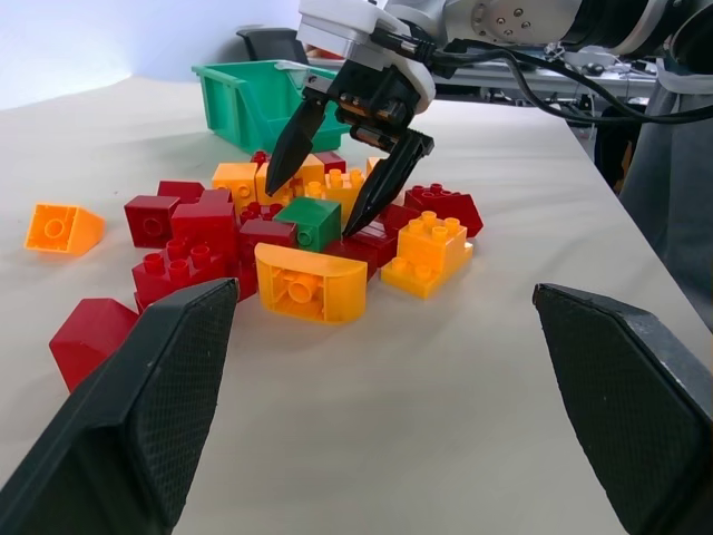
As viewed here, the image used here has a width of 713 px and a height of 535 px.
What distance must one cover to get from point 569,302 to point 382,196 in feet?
0.628

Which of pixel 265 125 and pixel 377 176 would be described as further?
pixel 265 125

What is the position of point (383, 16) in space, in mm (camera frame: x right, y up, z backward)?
(15, 141, -242)

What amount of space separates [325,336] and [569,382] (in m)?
0.154

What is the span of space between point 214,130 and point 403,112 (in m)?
0.358

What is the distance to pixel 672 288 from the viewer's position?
286mm

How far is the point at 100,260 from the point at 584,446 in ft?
0.969

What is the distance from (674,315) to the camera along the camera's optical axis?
0.847 ft

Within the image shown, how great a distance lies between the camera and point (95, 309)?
7.53 inches

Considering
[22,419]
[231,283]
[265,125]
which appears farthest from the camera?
[265,125]

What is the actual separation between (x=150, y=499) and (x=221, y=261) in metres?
0.184

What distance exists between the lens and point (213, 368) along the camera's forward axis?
0.086m

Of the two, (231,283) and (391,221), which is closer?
(231,283)

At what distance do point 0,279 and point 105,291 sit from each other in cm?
7.3

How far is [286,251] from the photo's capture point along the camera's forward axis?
23.7cm

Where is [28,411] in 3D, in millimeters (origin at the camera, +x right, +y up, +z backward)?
(-139, -61, -184)

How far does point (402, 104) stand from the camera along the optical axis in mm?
271

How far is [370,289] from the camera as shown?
27.0 centimetres

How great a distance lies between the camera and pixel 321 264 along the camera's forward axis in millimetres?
226

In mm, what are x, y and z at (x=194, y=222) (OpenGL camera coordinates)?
(-88, 26, -239)

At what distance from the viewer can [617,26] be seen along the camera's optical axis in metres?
0.279

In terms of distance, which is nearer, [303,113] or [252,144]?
[303,113]

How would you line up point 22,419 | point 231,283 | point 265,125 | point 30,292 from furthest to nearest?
point 265,125 > point 30,292 > point 22,419 > point 231,283
